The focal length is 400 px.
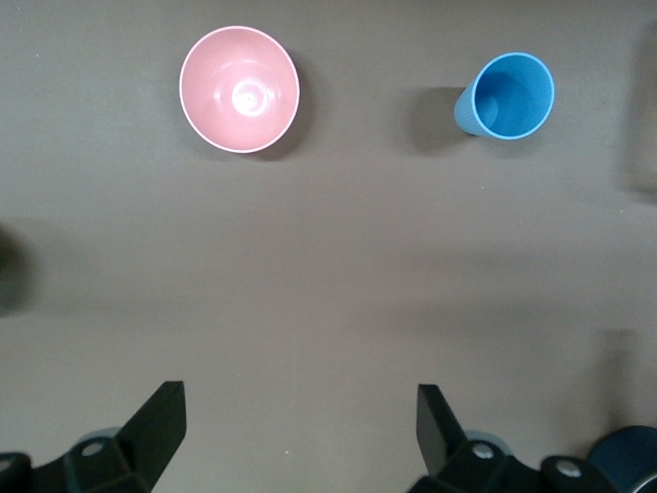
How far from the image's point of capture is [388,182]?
0.514m

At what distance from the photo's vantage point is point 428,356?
1.839ft

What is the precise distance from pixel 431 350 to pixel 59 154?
0.564 meters

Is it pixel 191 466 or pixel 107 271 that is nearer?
pixel 107 271

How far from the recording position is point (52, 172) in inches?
20.31

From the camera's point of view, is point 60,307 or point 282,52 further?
point 60,307

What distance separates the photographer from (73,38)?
48.4 centimetres

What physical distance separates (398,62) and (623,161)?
0.316 m

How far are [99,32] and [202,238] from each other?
281mm

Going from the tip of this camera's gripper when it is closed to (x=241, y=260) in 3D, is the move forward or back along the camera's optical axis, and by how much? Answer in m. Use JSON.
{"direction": "forward", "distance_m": 0.372}

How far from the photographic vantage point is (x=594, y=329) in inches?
21.66

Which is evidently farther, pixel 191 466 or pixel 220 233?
pixel 191 466

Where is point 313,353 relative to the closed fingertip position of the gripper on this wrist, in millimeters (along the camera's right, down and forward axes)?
(-14, 89, 397)

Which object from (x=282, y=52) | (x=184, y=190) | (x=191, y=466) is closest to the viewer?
(x=282, y=52)

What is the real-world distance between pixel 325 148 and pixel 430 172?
13.8 centimetres

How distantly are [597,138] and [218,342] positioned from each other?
572 millimetres

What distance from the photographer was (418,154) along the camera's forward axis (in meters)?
0.507

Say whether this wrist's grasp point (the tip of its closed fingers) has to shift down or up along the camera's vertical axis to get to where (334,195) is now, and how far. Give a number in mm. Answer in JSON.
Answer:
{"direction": "up", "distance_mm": 128}

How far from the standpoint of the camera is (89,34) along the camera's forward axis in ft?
1.584

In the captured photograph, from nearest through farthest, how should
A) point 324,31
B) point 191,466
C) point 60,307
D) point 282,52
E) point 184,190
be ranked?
point 282,52
point 324,31
point 184,190
point 60,307
point 191,466

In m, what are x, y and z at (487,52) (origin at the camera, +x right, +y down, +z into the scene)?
(0.191, -0.239, 0.482)

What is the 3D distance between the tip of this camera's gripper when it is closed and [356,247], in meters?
0.375

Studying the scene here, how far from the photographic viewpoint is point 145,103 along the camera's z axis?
0.498 m

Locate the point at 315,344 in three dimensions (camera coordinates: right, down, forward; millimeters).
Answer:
(-22, 135, 558)

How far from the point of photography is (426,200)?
0.518 metres

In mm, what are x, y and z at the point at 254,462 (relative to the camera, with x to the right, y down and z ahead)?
(-117, 326, 599)

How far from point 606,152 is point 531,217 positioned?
122 millimetres
